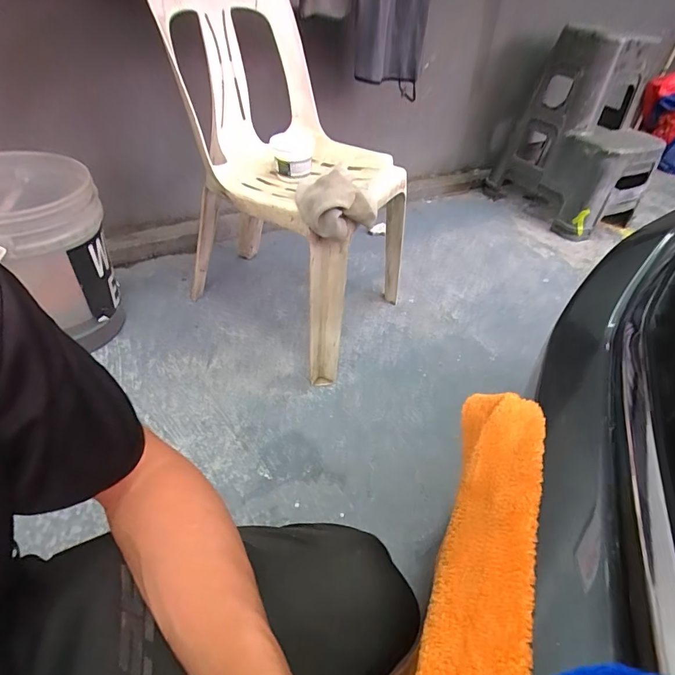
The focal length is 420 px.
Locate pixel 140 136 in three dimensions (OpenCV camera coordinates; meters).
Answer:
(-0.587, -0.601, 1.251)

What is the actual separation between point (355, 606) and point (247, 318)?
893 millimetres

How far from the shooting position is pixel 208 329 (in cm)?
110.6

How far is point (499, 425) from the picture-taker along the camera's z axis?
37.2 centimetres

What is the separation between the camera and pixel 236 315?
1.149m

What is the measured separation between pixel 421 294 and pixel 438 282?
82 millimetres

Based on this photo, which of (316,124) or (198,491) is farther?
(316,124)

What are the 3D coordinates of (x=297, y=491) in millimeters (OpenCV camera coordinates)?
(-77, 295, 803)

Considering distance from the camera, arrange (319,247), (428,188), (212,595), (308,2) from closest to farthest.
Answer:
(212,595) < (319,247) < (308,2) < (428,188)

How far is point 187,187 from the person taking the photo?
129.6cm

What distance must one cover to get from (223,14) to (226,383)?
0.786m

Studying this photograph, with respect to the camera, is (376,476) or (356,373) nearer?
(376,476)

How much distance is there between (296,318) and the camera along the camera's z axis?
1154 millimetres

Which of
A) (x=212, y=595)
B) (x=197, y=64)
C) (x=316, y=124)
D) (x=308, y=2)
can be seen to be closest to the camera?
(x=212, y=595)

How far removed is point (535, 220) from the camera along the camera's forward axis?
1668mm

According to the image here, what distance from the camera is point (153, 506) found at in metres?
0.344

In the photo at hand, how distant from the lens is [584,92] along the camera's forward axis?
4.335 feet

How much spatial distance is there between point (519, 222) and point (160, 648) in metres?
1.747

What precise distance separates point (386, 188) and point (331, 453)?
0.560 meters

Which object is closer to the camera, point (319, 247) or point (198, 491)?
point (198, 491)

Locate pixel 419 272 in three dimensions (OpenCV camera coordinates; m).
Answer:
(0.258, -0.205, 1.314)

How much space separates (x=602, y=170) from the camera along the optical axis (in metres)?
1.393

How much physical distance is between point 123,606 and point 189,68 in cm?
100.9
